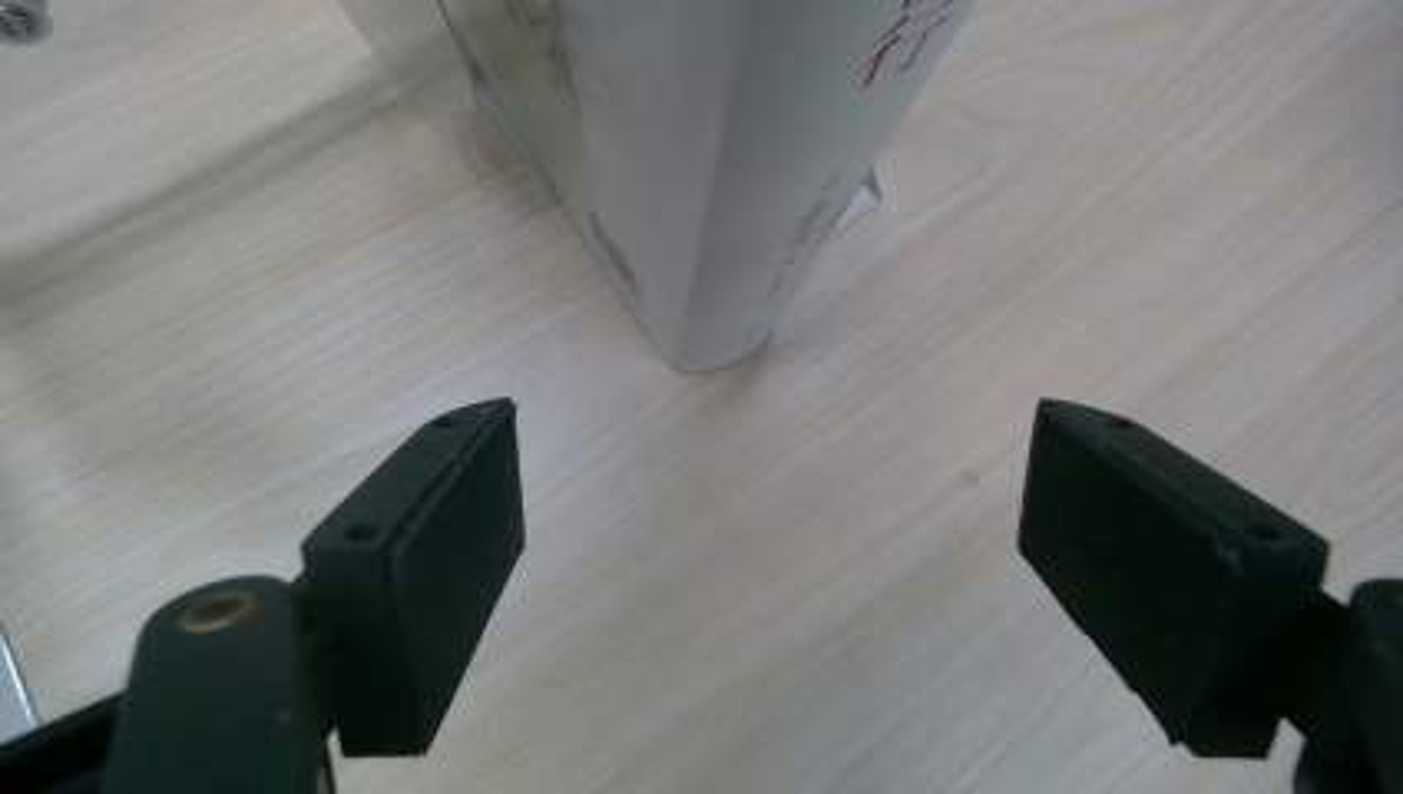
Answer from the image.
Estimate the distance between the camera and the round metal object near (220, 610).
74 millimetres.
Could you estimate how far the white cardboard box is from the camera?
110 millimetres.
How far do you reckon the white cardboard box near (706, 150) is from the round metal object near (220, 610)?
87 millimetres.
